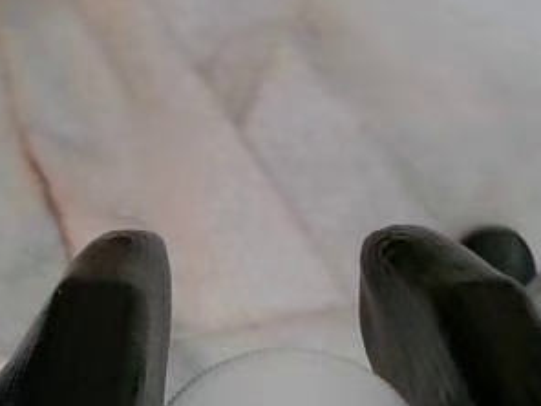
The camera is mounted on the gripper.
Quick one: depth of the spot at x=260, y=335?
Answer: 652 mm
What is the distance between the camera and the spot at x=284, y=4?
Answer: 692 mm
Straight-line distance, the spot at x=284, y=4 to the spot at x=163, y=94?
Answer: 140 mm
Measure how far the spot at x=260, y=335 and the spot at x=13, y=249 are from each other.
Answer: 247 mm
